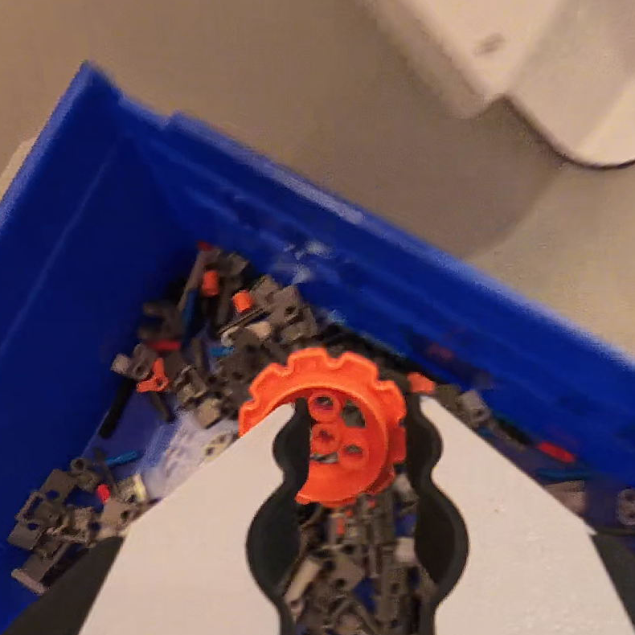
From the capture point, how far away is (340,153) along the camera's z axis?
0.327m

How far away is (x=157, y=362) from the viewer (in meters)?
0.308

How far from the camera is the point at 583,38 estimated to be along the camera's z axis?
1.032 feet

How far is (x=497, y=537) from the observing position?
3.41 inches

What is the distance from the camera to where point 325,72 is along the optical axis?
13.35 inches

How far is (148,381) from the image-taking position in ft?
1.008
